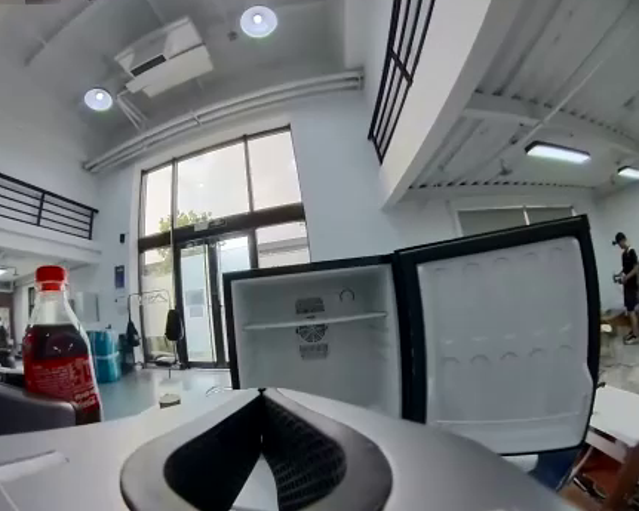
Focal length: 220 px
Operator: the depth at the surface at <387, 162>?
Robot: 2.94 m.
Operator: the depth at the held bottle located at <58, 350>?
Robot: 0.08 m.
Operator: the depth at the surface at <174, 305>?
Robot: 3.50 m.
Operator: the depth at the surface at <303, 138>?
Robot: 3.75 m.
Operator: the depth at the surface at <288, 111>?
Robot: 3.87 m.
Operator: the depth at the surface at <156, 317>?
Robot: 3.45 m.
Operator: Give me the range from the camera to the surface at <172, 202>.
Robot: 3.87 m.
